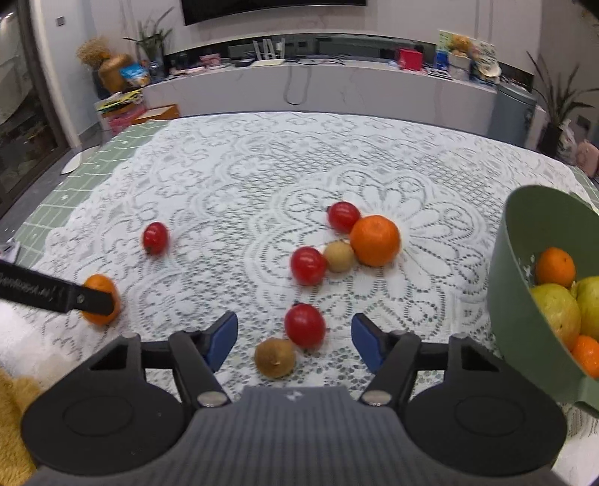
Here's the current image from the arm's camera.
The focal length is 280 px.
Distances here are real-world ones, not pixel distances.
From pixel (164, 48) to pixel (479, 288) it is 2.4 m.
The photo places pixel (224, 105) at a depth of 1.7 m.
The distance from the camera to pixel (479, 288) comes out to 0.2 m.
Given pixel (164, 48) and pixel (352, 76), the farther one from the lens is pixel (164, 48).
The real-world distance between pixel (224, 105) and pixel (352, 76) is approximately 0.9 m.
